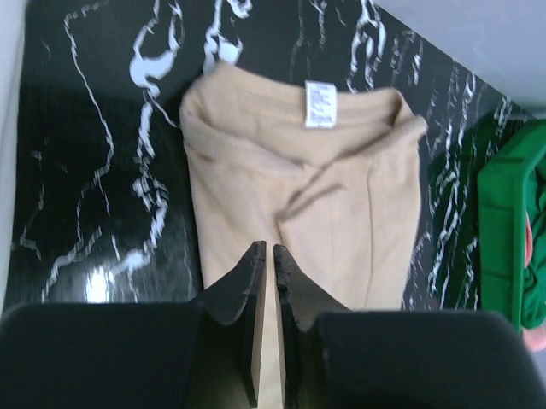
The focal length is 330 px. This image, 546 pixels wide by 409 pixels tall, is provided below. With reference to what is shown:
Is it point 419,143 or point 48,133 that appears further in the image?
point 419,143

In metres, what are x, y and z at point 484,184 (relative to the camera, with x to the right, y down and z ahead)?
(0.292, -0.028, 0.455)

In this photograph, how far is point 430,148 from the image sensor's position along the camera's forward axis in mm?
366

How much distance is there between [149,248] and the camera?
0.181 meters

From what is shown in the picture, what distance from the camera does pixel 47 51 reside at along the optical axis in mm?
140

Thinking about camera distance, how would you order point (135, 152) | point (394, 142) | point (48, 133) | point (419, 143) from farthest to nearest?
point (419, 143) > point (394, 142) > point (135, 152) > point (48, 133)

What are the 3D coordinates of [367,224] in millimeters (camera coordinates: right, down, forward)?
(83, 18, 290)

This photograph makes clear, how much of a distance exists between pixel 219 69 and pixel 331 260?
164mm

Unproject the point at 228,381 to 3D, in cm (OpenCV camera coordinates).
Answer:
(-0.8, 3.3, 6.2)

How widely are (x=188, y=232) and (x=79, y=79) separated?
94mm

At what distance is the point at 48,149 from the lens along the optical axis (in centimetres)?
14.5

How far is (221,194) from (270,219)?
42 millimetres

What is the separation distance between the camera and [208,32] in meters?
0.184

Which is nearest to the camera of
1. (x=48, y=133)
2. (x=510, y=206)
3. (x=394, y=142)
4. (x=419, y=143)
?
(x=48, y=133)

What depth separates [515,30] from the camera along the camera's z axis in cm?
29.7

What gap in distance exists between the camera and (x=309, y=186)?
0.790 ft

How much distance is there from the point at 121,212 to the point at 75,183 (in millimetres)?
25

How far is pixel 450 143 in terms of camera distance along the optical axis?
1.298 ft

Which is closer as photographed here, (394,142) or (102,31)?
(102,31)

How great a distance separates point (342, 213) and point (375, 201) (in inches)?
1.63

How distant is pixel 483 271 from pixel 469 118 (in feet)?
0.830

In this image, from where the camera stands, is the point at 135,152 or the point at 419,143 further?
the point at 419,143

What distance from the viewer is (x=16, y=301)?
0.146m
